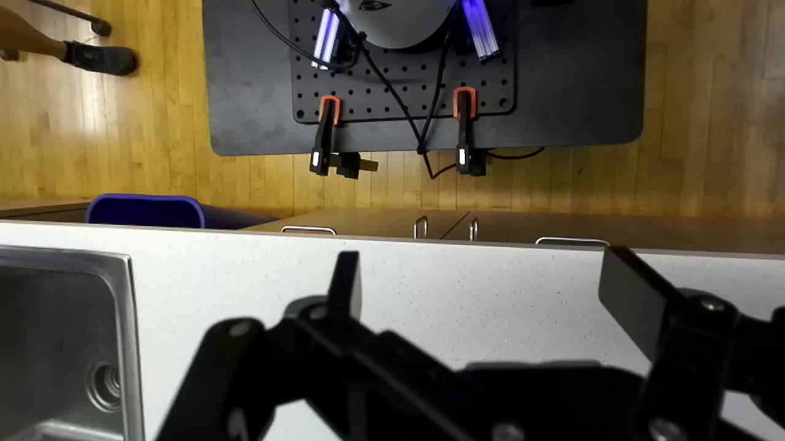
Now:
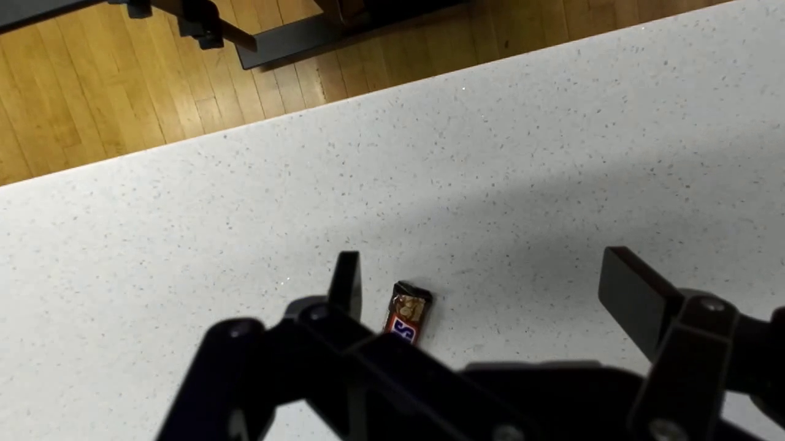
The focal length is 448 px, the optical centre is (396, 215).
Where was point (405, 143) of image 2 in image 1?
[441, 276]
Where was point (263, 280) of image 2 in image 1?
hidden
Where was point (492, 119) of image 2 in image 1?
[494, 278]
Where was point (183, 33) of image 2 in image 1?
[337, 174]
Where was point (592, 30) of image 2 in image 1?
[658, 178]
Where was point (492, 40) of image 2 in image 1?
[568, 165]
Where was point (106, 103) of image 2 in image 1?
hidden
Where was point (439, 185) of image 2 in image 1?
[454, 305]
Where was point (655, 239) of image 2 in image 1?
hidden
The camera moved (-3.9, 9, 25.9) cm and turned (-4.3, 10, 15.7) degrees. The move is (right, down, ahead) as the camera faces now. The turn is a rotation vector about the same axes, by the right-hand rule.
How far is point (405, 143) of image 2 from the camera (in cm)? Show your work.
Same point in image 1: (441, 276)
Lens distortion: small
Without the rotation = (441, 276) rotated by (4.3, -10, -15.7) degrees = (374, 239)
Parallax in y = 239 - 143 = 96 px
Pixels from centre = 239 - 215 = 24 px
Depth = (focal length * move down - pixels from centre * move ahead) / parallax = (448 * 9 - 24 * 25.9) / 96 = (4032 - 621.6) / 96 = 3410.4 / 96 = 35.5 cm
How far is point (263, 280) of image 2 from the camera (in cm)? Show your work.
Same point in image 1: hidden, so can't triangulate
Depth by eye ~ 38.6 cm
